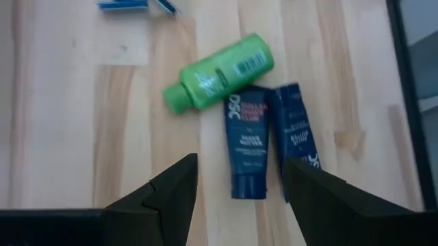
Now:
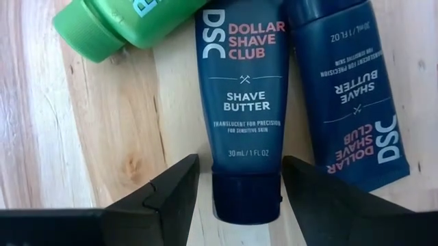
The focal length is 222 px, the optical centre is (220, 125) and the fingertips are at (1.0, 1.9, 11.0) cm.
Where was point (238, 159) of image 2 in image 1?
[246, 168]
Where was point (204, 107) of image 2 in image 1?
[229, 142]
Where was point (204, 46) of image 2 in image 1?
[229, 112]
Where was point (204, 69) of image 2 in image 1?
[229, 123]
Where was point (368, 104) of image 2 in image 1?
[305, 147]
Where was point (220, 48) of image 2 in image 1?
[237, 113]
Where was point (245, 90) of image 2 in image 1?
[249, 135]
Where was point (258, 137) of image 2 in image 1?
[256, 157]
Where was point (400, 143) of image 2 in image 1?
[320, 167]
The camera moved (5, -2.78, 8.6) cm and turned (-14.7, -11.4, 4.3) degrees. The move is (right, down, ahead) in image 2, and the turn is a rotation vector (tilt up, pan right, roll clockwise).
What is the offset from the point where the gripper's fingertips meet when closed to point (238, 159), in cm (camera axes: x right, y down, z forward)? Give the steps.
Match in image 1: (246, 168)
Lens distortion: small
Without the rotation = (246, 168) rotated by (14.7, 11.4, -4.3) degrees = (293, 107)
Disparity in x = 293 - 238 = 55 px
Pixels from centre = 293 - 220 = 73 px
Depth = (focal length * move right - pixels from centre * move ahead) / disparity = (222 * 5 - 73 * 8.6) / 55 = (1110 - 627.8) / 55 = 482.2 / 55 = 8.8 cm
Right of the camera = (x - centre x) * depth / focal length = (238 - 220) * 8.8 / 222 = 0.7 cm
Down from the camera = (y - centre y) * depth / focal length = (159 - 125) * 8.8 / 222 = 1.3 cm
From the fingertips = (right, down, depth) - fingertips = (0.7, 1.3, 8.8) - (1.0, 1.9, 11.0) = (-0.3, -0.6, -2.2) cm
Between the fingers? maybe
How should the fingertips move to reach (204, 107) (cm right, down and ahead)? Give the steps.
Match in image 1: (229, 142)
Lens distortion: small
Without the rotation = (229, 142) rotated by (14.7, 11.4, -4.3) degrees = (274, 82)
Disparity in x = 274 - 204 = 70 px
Pixels from centre = 274 - 220 = 54 px
Depth = (focal length * move right - pixels from centre * move ahead) / disparity = (222 * 5 - 54 * 8.6) / 70 = (1110 - 464.4) / 70 = 645.6 / 70 = 9.2 cm
Right of the camera = (x - centre x) * depth / focal length = (204 - 220) * 9.2 / 222 = -0.7 cm
Down from the camera = (y - centre y) * depth / focal length = (107 - 125) * 9.2 / 222 = -0.7 cm
From the fingertips = (right, down, depth) - fingertips = (-0.7, -0.7, 9.2) - (1.0, 1.9, 11.0) = (-1.7, -2.6, -1.8) cm
Between the fingers? no
